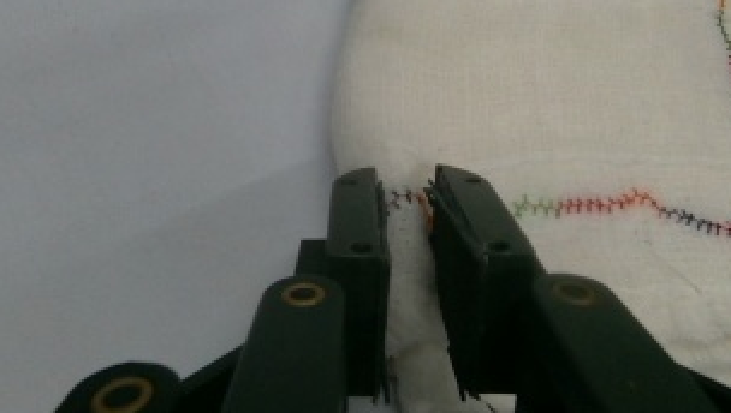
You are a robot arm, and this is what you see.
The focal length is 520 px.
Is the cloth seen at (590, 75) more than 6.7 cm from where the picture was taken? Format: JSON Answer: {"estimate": true}
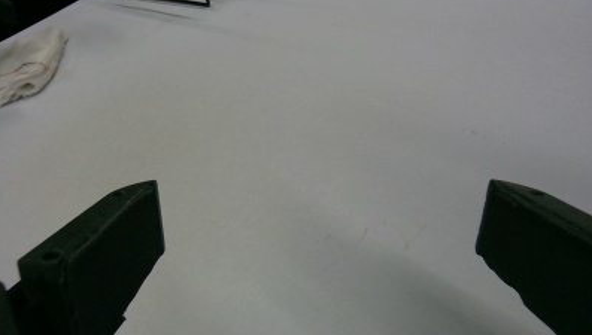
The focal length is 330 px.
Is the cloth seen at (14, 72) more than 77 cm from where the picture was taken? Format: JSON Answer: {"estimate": false}
